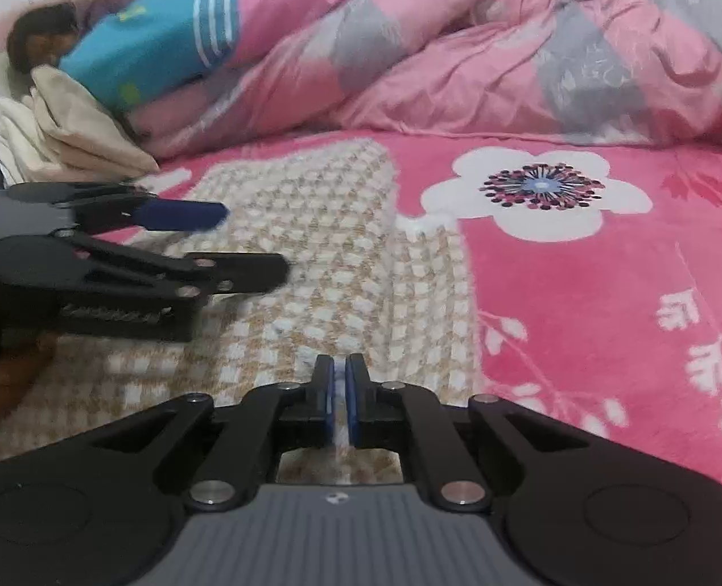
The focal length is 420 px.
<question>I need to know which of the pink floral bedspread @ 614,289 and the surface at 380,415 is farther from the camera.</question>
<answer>the pink floral bedspread @ 614,289</answer>
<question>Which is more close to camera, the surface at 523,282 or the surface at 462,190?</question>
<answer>the surface at 523,282</answer>
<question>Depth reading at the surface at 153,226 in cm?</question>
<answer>around 22.4cm</answer>
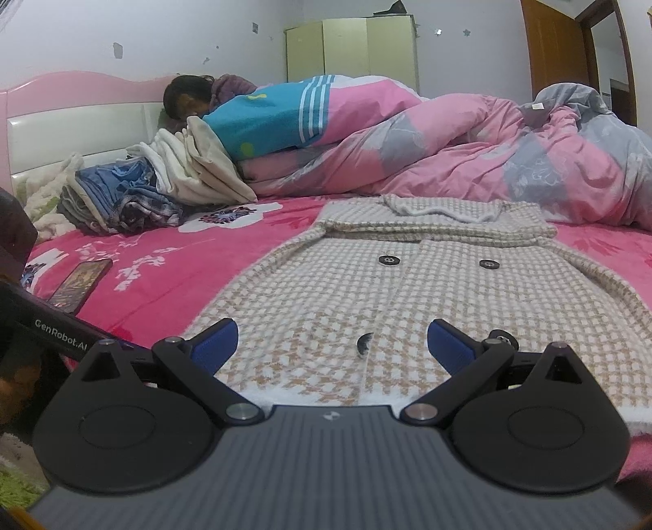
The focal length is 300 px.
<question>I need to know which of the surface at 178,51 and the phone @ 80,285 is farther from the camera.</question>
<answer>the surface at 178,51</answer>
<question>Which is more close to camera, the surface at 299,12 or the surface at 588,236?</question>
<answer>the surface at 588,236</answer>
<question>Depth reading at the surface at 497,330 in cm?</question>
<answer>around 21.0cm</answer>
